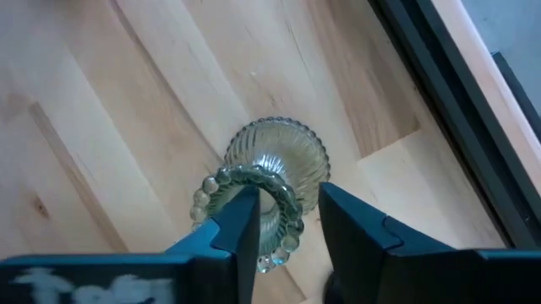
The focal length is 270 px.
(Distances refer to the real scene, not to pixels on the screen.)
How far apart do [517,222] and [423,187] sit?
0.050m

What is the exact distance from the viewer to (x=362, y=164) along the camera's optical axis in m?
0.176

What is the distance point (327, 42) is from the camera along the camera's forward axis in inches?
6.68

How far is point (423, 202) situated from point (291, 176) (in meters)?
0.100

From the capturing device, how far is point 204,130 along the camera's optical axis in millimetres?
187

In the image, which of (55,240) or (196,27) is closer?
(196,27)

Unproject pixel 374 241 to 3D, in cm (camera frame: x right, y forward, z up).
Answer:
(2.5, 6.5, -2.1)

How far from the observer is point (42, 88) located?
201 millimetres

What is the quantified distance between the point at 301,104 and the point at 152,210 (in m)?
0.130

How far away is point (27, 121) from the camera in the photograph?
206 millimetres

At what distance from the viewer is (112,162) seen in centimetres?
20.0

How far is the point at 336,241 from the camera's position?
0.294 feet

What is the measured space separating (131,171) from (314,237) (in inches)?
5.43

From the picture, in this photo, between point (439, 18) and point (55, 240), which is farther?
point (55, 240)

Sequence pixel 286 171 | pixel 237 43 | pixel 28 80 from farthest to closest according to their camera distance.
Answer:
1. pixel 28 80
2. pixel 237 43
3. pixel 286 171

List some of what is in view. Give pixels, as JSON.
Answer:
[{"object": "green-grey holder", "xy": [275, 165]}]

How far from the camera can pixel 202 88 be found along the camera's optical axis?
0.184 metres

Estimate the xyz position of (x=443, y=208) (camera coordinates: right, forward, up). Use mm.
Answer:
(109, 172, -36)
